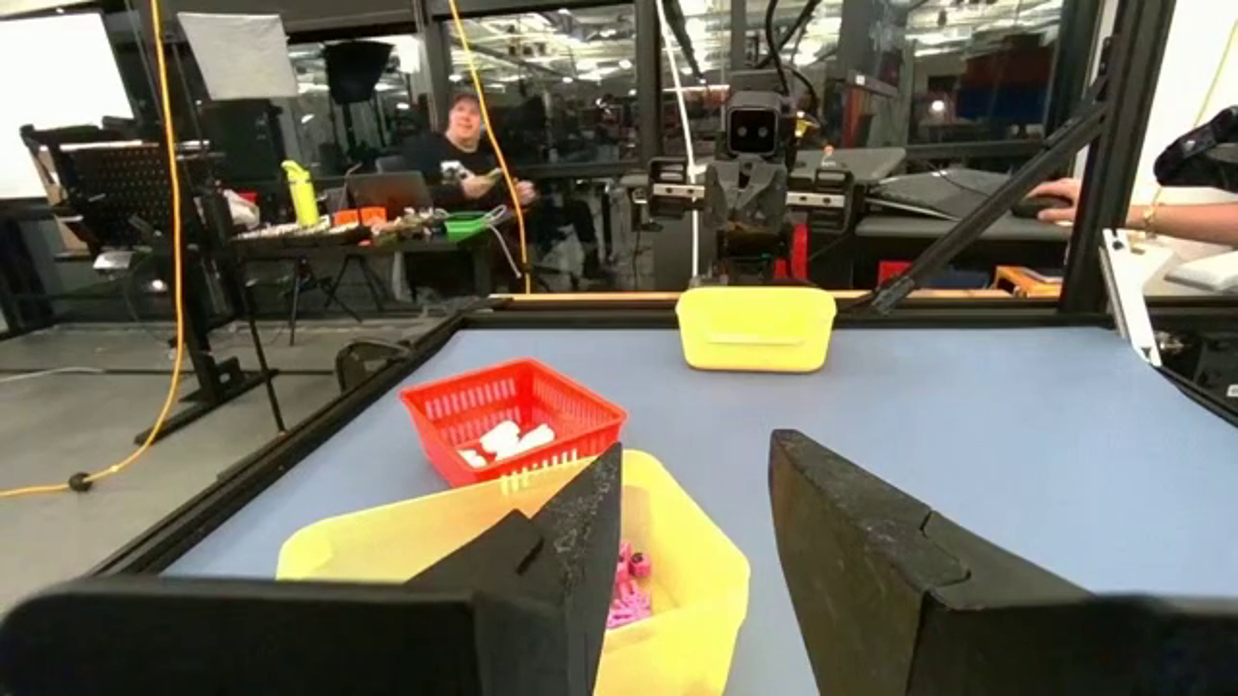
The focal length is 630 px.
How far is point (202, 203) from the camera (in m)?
2.067
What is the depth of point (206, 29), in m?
2.922
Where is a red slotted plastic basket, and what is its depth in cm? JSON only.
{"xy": [517, 389], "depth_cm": 52.6}
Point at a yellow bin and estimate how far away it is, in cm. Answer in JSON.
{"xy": [728, 312], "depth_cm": 66.9}
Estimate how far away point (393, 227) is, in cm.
213.0
